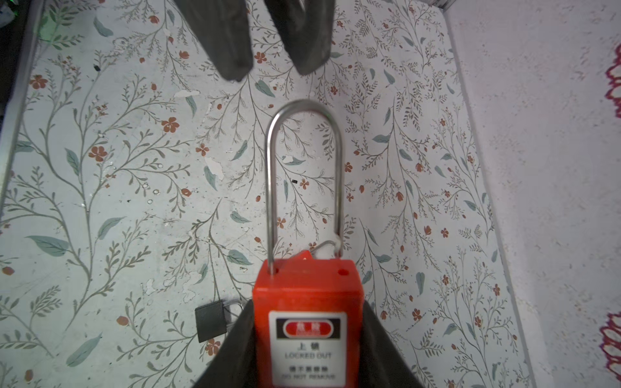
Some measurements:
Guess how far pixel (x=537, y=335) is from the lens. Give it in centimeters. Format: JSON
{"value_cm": 41.4}
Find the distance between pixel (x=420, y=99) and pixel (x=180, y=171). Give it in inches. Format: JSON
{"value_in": 17.6}
